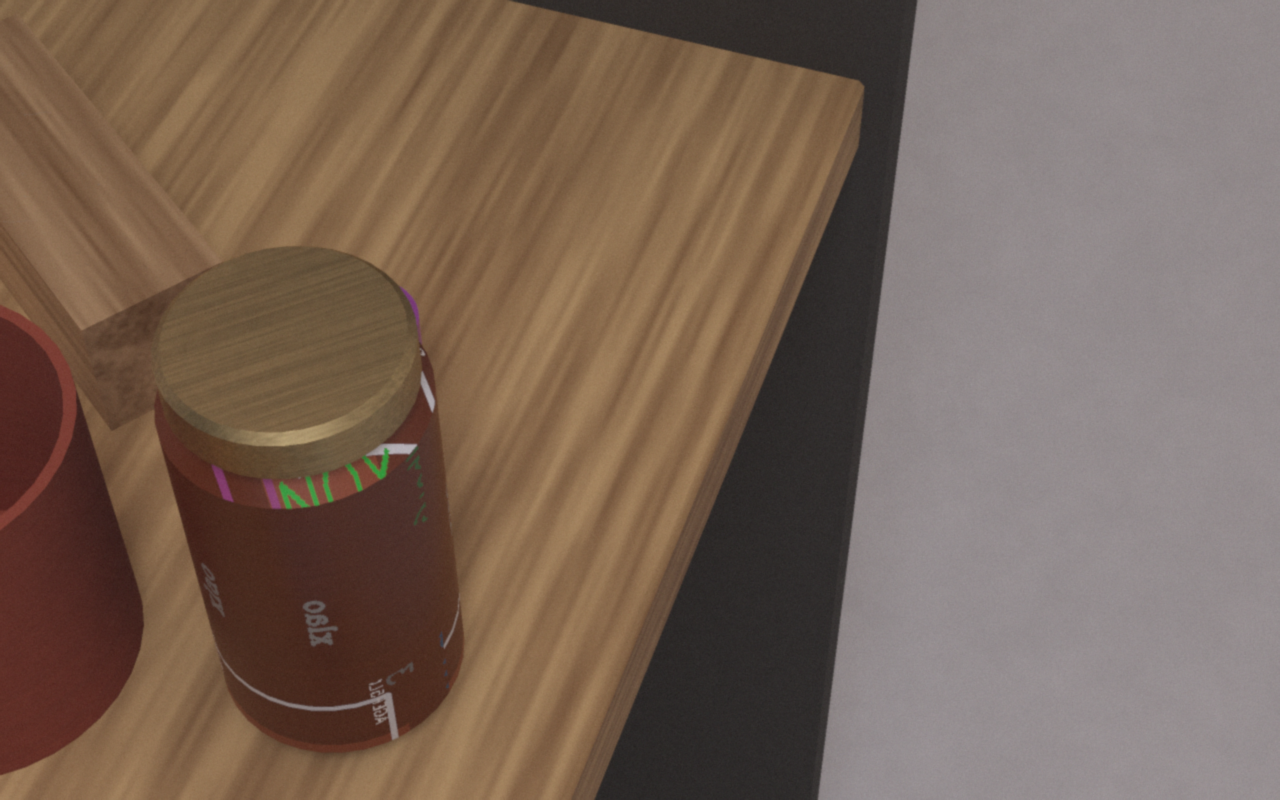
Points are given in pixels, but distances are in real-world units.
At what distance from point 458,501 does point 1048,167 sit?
111.8cm

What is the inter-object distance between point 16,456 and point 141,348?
0.047 meters

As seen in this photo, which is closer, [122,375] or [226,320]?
[226,320]

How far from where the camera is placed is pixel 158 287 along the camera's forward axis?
0.583 m

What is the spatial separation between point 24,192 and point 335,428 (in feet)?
0.664

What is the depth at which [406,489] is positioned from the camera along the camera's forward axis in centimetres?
47.3

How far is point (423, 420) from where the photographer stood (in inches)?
18.54

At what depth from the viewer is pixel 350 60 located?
703 millimetres

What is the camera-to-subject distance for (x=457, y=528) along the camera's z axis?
1.918 feet

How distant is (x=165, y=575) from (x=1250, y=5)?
4.504 ft

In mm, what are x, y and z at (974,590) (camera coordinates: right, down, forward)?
(213, 121, 1389)

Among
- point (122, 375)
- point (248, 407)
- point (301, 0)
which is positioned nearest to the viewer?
point (248, 407)

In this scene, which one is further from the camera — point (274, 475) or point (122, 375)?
point (122, 375)

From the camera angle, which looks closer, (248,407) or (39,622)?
(248,407)

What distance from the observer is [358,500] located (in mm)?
462

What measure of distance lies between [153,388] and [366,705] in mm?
133

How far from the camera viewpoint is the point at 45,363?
0.516 metres

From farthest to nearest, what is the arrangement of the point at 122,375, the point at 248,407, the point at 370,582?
1. the point at 122,375
2. the point at 370,582
3. the point at 248,407

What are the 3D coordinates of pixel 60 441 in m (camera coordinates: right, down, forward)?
(-0.131, 0.009, 0.493)

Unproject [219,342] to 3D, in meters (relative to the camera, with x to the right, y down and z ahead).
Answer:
(-0.088, -0.012, 0.460)

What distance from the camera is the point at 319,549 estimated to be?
1.541 feet

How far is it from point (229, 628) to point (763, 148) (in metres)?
0.254

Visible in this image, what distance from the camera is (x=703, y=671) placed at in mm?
992
